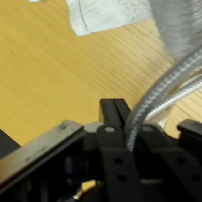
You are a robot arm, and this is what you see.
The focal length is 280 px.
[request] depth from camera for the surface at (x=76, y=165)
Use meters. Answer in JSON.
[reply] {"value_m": 0.121}
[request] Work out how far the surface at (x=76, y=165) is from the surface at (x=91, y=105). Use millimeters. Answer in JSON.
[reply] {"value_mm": 187}
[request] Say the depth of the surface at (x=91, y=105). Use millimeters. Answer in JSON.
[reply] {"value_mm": 306}
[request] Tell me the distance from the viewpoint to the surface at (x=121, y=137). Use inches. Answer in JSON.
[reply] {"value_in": 4.8}
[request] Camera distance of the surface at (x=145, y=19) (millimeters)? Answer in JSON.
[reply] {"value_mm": 233}
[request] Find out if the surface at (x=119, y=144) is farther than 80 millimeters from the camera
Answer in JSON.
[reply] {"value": true}
